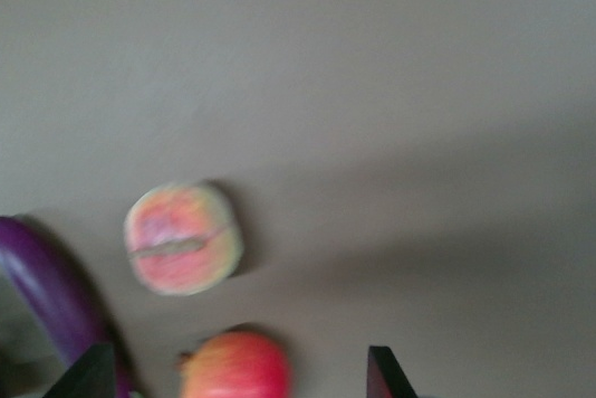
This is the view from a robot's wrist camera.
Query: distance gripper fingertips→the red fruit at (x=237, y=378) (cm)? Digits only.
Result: 13.6
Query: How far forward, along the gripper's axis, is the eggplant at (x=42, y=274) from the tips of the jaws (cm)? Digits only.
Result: 15.9
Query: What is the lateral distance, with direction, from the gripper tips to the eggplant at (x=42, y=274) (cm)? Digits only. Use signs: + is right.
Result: -16.0
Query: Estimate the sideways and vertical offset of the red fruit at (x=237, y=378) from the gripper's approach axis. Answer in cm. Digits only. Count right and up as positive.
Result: [-1.2, -7.3]
